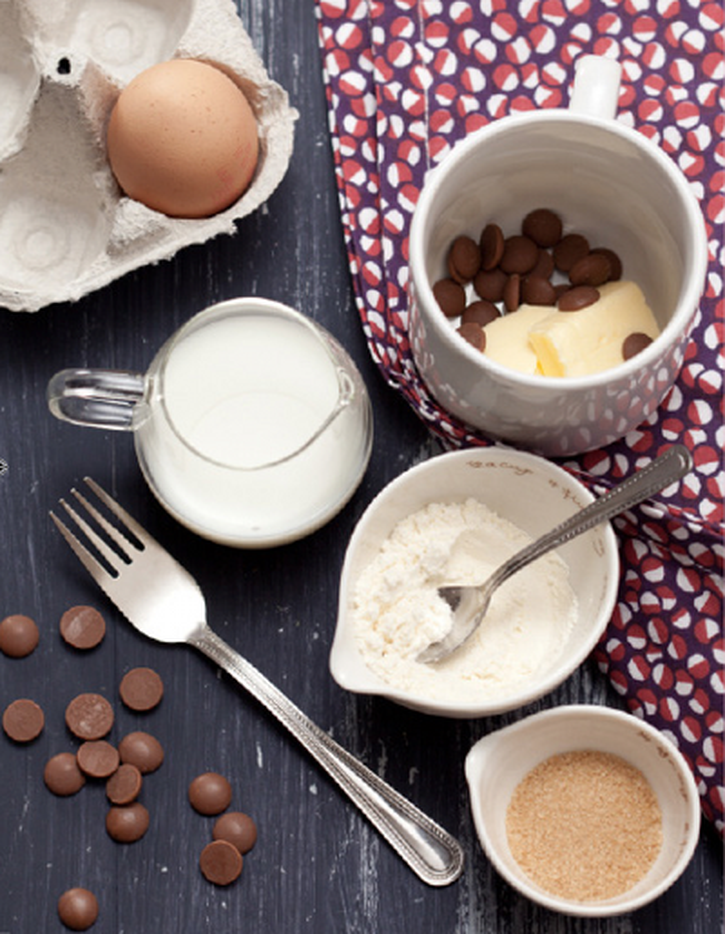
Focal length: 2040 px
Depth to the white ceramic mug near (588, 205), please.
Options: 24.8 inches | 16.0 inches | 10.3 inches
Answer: 24.8 inches
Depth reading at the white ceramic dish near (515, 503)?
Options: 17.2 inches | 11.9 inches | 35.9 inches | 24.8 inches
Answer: 24.8 inches
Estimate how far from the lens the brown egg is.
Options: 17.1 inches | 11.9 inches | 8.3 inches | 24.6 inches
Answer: 24.6 inches
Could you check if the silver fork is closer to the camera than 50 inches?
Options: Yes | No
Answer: Yes
